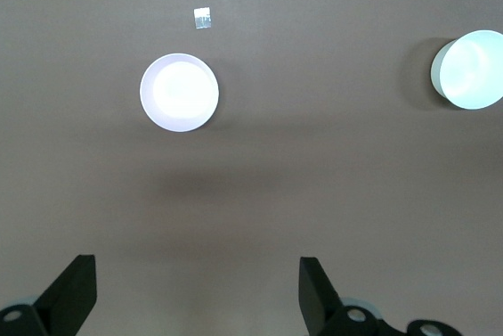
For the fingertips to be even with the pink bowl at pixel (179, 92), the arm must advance 41.2 cm.
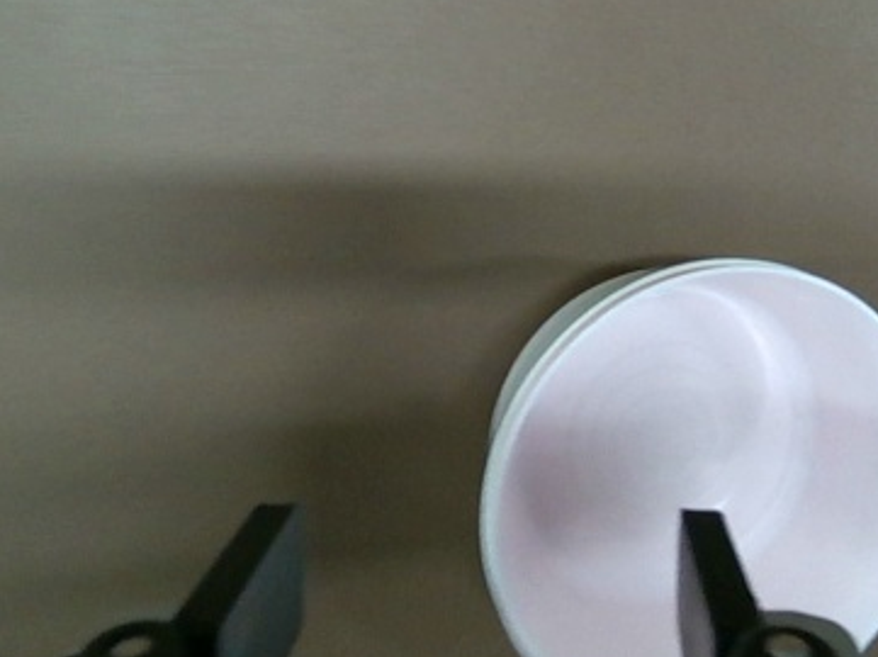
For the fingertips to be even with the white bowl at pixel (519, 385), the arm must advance 6.8 cm.
